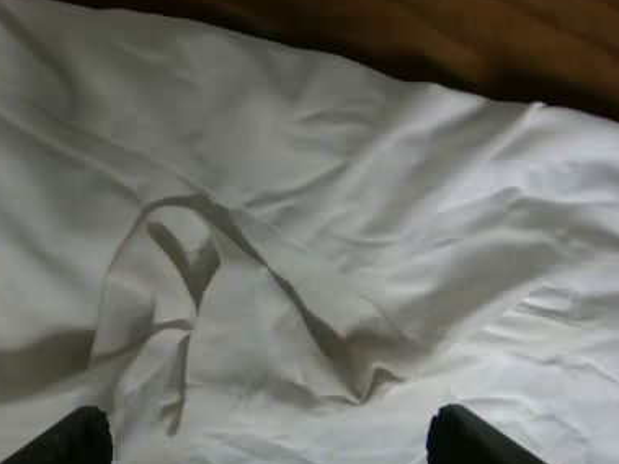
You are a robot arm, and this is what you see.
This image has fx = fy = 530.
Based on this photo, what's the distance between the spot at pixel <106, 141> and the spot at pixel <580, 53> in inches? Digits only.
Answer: 7.2
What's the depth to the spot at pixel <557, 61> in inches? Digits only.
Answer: 8.4
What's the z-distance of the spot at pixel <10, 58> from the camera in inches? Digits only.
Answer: 5.3
